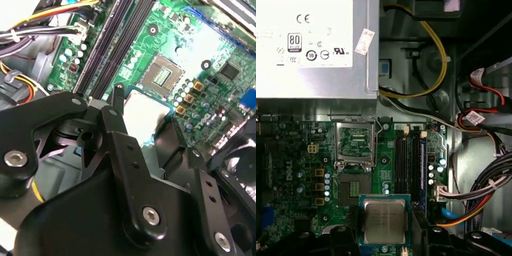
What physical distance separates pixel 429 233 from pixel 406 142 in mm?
165

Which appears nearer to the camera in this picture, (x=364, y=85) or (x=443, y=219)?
(x=364, y=85)

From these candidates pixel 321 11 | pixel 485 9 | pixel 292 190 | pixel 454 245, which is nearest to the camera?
pixel 454 245

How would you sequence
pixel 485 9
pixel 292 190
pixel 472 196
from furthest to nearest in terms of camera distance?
pixel 292 190 → pixel 472 196 → pixel 485 9

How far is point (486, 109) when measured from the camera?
22.2 centimetres

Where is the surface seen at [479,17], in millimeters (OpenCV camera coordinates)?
(91, -106, 206)

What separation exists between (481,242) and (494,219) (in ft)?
0.757

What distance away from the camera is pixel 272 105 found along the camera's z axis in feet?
0.538

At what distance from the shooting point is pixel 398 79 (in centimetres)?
28.3

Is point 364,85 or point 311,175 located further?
point 311,175

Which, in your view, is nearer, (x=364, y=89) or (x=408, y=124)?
(x=364, y=89)

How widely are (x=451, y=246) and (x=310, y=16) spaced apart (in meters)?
0.145

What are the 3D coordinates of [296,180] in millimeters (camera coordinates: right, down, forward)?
(-112, 68, 263)

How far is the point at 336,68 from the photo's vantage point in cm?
12.7

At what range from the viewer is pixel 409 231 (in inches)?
5.77

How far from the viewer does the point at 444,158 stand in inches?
10.73

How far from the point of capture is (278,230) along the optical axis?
26.1 cm

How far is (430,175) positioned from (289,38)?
0.209 m

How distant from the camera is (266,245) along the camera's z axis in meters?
0.259

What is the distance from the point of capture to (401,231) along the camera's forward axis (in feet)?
0.488

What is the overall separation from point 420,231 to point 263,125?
0.220 meters

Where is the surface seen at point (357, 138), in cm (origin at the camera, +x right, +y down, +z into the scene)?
(-3.4, 1.3, 26.7)

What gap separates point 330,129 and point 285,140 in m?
0.060
